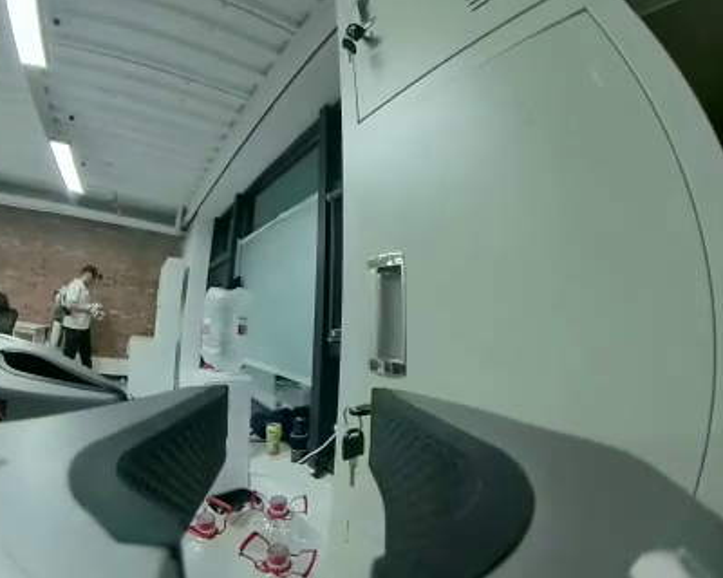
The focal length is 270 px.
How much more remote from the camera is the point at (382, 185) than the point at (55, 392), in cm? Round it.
18 cm
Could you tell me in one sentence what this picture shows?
A gripper is held in front of a pale metal cabinet with keys in its locks, in a room with a brick wall, large plastic bottles and a person standing in the background.
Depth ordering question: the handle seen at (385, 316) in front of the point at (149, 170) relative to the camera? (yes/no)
Yes
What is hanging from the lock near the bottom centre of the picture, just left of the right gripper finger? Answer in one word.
Key
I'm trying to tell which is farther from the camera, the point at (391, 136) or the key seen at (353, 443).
The point at (391, 136)
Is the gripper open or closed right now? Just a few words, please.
It is open.
